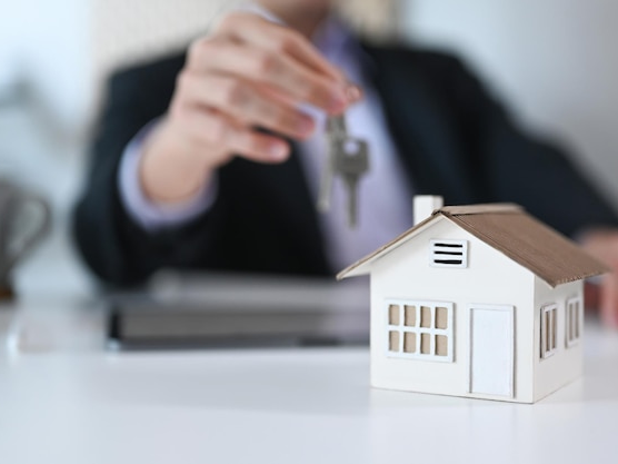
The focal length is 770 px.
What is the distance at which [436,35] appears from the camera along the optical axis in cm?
130

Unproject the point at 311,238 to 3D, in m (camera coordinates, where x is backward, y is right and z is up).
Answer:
(-1.06, 0.00, -0.01)

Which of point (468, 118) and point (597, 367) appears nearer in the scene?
point (597, 367)

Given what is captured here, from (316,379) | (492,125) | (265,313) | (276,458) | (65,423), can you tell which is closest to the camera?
(276,458)

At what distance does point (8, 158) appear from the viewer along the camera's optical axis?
1281 mm

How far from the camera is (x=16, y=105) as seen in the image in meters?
1.28

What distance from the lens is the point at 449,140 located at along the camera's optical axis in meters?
1.06

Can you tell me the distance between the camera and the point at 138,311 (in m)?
0.74

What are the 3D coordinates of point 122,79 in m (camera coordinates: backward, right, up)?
(-1.02, -0.25, 0.20)

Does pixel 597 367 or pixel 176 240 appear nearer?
pixel 597 367

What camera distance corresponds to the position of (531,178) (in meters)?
1.07

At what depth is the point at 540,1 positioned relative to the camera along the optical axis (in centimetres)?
123

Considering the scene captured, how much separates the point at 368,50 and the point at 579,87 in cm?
36

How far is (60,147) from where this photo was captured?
131 centimetres

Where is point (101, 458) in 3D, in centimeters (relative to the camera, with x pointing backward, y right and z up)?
(-34, -9, -10)

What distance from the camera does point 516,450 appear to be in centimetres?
35

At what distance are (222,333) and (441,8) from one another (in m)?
0.85

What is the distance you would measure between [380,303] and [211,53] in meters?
0.27

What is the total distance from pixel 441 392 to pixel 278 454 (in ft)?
0.42

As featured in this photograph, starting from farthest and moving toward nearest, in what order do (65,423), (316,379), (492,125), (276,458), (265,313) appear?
(492,125) > (265,313) > (316,379) > (65,423) > (276,458)

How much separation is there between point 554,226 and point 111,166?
0.57 m

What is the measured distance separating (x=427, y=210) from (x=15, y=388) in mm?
274

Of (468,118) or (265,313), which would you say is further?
(468,118)
